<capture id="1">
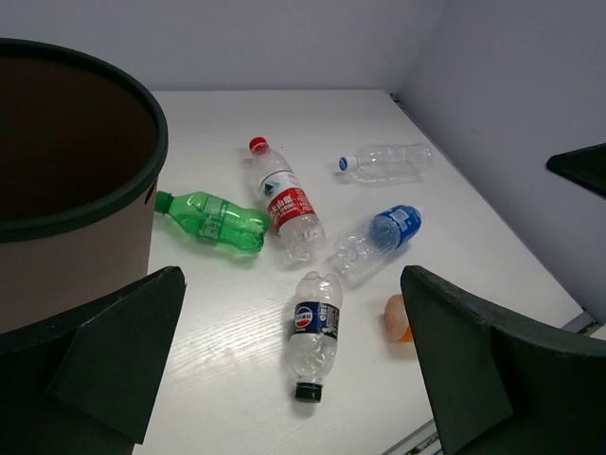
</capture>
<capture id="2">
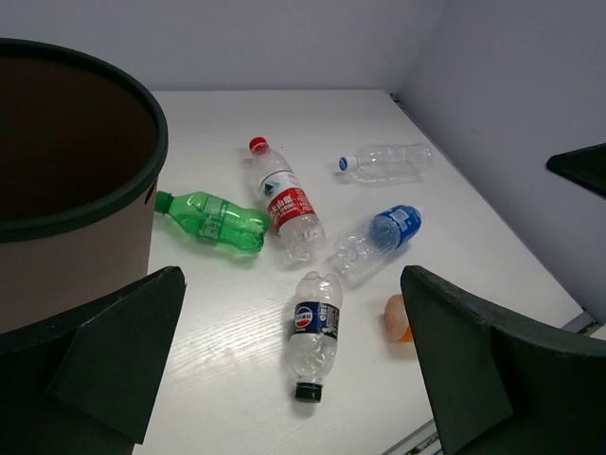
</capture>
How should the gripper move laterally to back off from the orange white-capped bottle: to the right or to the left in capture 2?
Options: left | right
left
